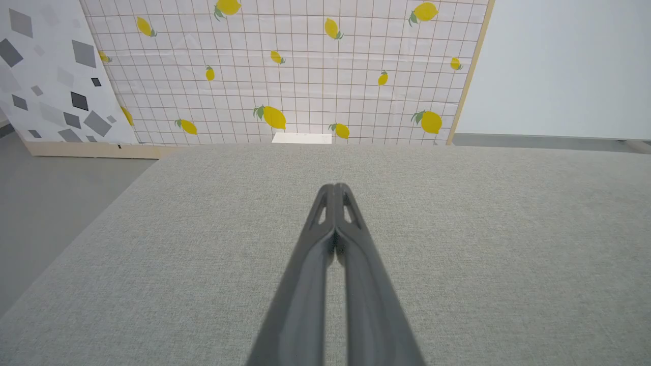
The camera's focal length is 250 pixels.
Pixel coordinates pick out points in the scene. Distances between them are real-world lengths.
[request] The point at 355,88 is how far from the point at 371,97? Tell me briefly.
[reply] My estimate is 2.6 inches.
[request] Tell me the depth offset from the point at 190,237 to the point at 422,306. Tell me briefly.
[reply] Something like -2.7 inches.
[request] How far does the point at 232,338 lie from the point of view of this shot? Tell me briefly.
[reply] I'd estimate 7.6 inches.
